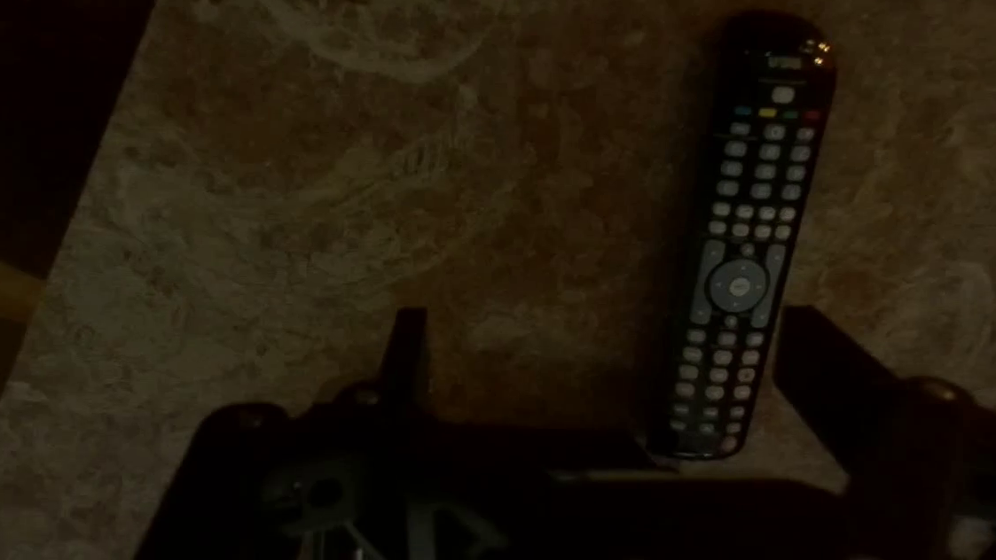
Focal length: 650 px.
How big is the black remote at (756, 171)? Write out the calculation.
Real size: about 20.0 cm
Edges: (702, 458), (787, 15)
Apparent size = sqrt((787 - 702)^2 + (458 - 15)^2) = 451 px
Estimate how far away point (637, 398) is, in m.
0.343
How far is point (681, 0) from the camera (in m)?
0.277
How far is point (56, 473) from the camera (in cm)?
33.9
